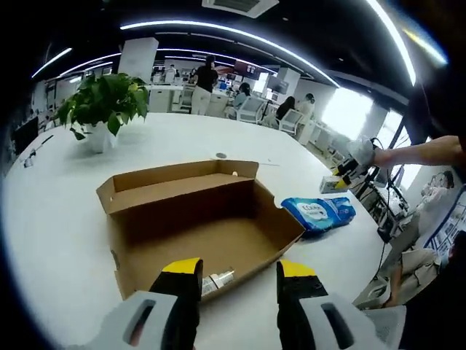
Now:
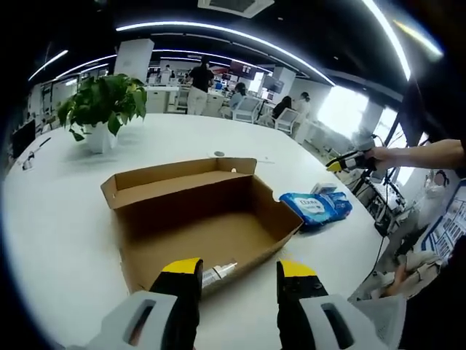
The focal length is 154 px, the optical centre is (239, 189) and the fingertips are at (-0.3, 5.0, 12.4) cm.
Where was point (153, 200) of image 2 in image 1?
[151, 205]
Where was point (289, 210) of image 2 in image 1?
[291, 217]
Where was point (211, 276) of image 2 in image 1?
[208, 284]
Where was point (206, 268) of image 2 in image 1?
[204, 276]
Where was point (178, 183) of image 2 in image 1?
[177, 186]
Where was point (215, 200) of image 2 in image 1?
[215, 205]
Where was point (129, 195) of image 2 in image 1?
[127, 198]
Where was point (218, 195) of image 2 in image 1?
[218, 200]
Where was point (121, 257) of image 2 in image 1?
[116, 265]
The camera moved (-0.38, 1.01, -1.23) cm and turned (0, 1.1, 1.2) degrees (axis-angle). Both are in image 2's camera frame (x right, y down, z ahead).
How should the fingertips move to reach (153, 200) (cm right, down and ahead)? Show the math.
In image 1: (151, 205)
Lens distortion: too large to triangulate
Estimated depth ≈ 21.4 cm
Right of the camera ≈ -13.6 cm
Down from the camera ≈ 1.7 cm
Offset = (right, down, depth) - fingertips = (-13.6, 1.7, 21.4) - (-0.3, 5.0, 12.4) = (-13.3, -3.3, 9.0) cm
Between the fingers? no
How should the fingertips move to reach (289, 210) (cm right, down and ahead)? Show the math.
In image 1: (291, 217)
Lens distortion: small
Without the rotation = (291, 217) rotated by (0, -1.1, -1.2) degrees = (288, 216)
Shift in y = 216 - 210 = 6 px, too small to triangulate
Estimated depth ≈ 28.2 cm
Right of the camera ≈ 9.5 cm
Down from the camera ≈ 3.9 cm
Offset = (right, down, depth) - fingertips = (9.5, 3.9, 28.2) - (-0.3, 5.0, 12.4) = (9.8, -1.1, 15.8) cm
Between the fingers? no
